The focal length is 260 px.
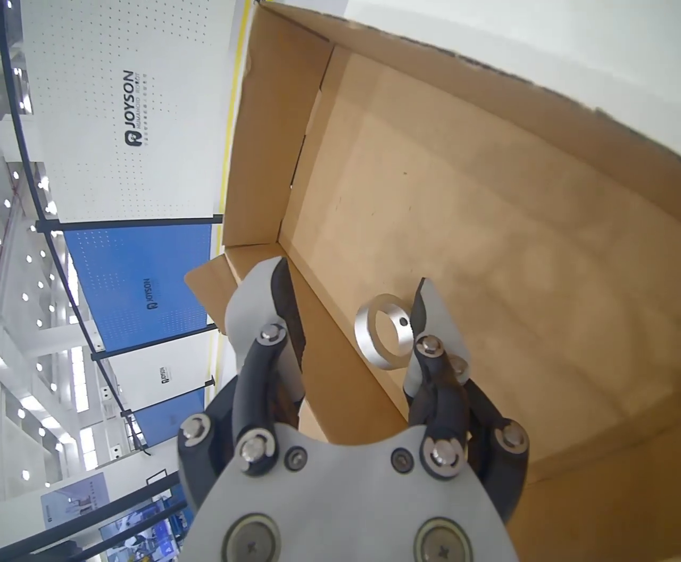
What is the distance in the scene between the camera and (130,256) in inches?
65.25

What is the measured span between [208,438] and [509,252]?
15.0 cm

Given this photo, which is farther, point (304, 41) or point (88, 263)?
point (88, 263)

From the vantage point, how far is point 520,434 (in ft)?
0.234

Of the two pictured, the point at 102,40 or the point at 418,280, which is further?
the point at 102,40

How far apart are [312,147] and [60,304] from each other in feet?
13.648

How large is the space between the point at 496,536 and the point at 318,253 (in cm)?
22.4

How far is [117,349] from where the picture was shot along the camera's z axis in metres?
2.126

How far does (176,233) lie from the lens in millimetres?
1733

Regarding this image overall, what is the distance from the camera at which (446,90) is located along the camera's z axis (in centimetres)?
13.1

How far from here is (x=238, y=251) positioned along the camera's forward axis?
0.892 ft

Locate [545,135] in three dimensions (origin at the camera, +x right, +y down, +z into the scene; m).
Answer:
(0.087, -0.062, 0.101)

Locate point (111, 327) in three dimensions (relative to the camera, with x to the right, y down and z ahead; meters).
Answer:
(-1.806, 0.360, 1.946)

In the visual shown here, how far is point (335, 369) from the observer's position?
0.213m

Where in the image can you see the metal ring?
(367,341)

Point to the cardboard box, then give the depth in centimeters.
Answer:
(480, 186), 13.3 centimeters

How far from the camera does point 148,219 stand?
1586mm

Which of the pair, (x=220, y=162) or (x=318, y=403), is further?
(x=220, y=162)

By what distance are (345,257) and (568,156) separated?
0.154 m
